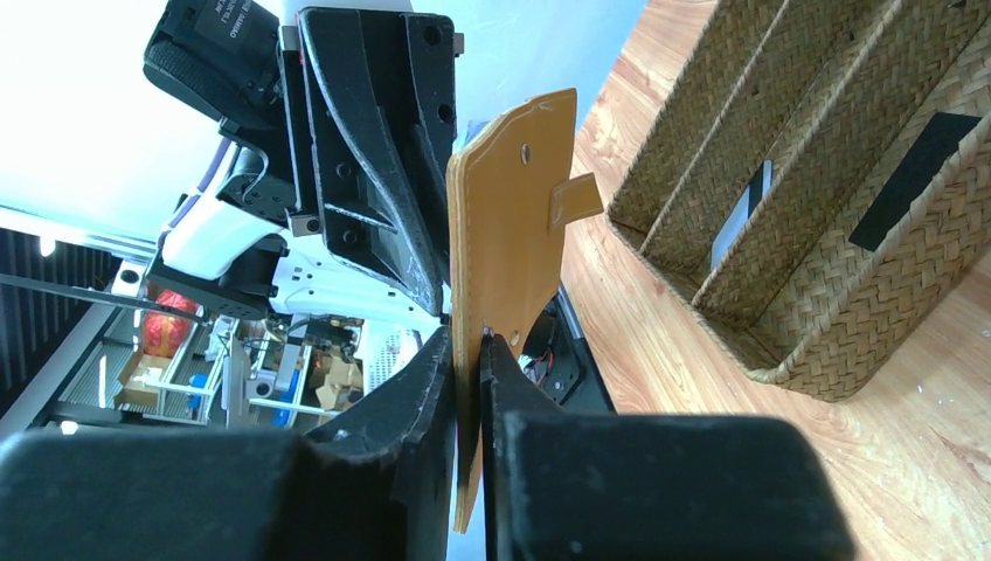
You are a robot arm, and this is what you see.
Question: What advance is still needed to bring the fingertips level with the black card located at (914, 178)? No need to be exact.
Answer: I'd say 15 centimeters.

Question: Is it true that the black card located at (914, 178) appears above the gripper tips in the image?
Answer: Yes.

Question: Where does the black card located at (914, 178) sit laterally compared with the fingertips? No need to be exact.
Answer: 26 centimeters to the right to line up with the black card located at (914, 178).

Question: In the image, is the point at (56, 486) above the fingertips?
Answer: No.

